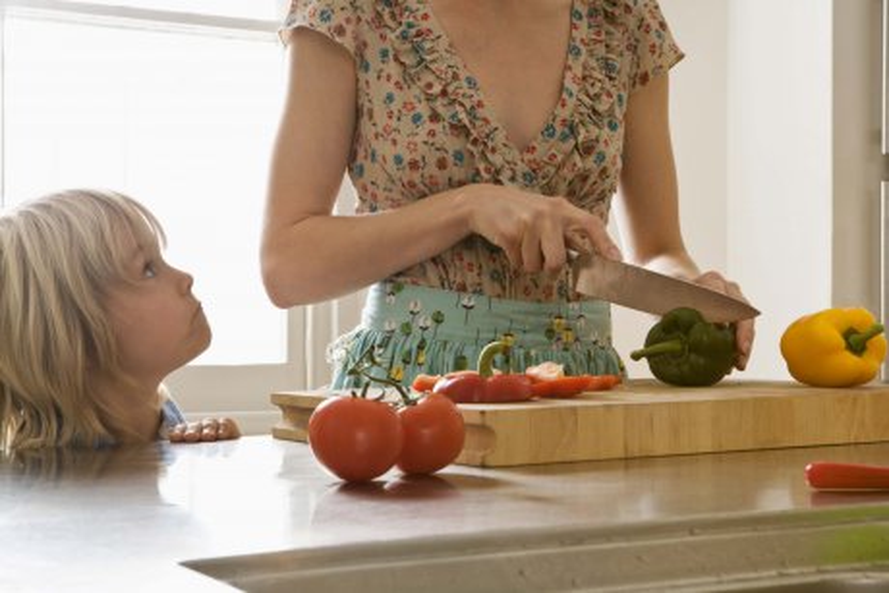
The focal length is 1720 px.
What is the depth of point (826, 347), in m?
1.824
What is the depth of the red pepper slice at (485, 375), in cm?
146.0
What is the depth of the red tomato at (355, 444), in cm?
124.6
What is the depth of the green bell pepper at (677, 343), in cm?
184.3
